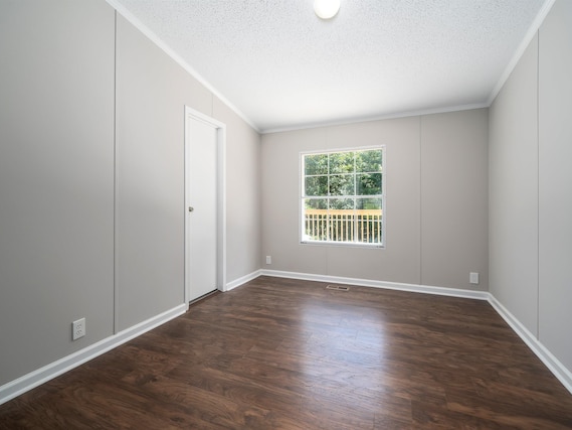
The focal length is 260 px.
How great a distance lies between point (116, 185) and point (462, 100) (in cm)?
402

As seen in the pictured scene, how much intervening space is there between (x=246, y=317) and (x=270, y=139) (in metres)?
3.01

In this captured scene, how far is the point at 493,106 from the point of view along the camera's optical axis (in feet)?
10.4

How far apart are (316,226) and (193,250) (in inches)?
79.9

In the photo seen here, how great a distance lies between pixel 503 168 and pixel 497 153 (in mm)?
311

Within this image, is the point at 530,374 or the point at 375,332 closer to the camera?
the point at 530,374

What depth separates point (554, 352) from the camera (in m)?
1.79

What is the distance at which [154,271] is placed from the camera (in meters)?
2.42

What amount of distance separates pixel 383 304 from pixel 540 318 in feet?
4.46

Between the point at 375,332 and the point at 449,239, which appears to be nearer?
the point at 375,332

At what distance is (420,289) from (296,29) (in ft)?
11.3

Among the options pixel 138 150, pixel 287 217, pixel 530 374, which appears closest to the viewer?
pixel 530 374

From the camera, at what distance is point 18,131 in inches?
58.1

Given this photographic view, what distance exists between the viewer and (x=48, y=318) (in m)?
1.62

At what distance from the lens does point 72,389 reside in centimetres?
154

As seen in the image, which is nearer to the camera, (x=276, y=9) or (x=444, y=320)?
(x=276, y=9)

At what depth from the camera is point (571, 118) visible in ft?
5.29

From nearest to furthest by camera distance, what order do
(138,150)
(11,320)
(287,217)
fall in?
(11,320)
(138,150)
(287,217)

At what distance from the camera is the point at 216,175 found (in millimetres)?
3521

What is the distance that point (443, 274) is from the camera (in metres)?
3.50

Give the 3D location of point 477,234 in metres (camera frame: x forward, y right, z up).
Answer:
(3.38, 2.48, -0.25)

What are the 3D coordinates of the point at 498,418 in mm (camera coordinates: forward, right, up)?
(1353, 1102, -1057)

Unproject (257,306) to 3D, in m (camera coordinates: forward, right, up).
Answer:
(2.97, -0.33, -1.06)
